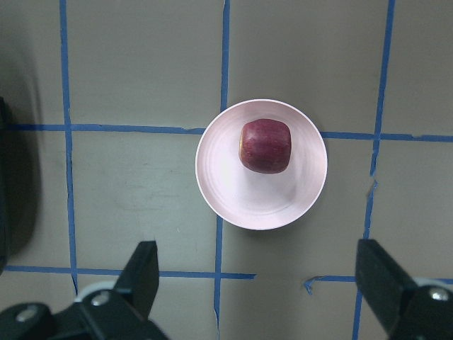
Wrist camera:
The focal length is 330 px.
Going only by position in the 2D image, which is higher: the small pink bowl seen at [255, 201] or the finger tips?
the small pink bowl seen at [255, 201]
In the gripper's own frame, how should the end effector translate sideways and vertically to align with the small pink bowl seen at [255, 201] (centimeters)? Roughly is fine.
right: 2 centimeters, down: 9 centimeters
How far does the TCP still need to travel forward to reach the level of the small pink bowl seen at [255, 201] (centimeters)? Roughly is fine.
35 centimeters
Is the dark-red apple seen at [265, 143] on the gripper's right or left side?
right
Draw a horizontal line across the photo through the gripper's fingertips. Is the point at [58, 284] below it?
yes
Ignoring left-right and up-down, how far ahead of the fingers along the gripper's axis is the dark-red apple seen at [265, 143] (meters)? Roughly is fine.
0.28 meters
